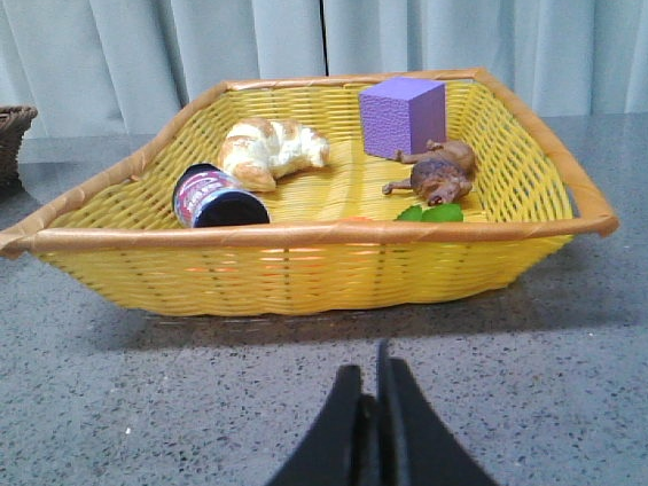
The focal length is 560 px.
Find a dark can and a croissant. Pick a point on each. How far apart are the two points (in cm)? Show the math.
Dark can: pixel (210, 198), depth ≈ 34.0 cm
Croissant: pixel (264, 149), depth ≈ 48.4 cm
Gap in the image plane ≈ 5.6 cm
Depth gap = 48.4 - 34.0 = 14.4 cm
Straight-line distance = sqrt(gap in the image plane^2 + depth gap^2) = sqrt(5.6^2 + 14.4^2) = 15.5 cm
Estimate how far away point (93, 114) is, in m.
0.772
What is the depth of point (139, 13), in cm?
70.4
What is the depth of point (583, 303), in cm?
30.9
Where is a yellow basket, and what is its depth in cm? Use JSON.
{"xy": [110, 230], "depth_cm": 25.7}
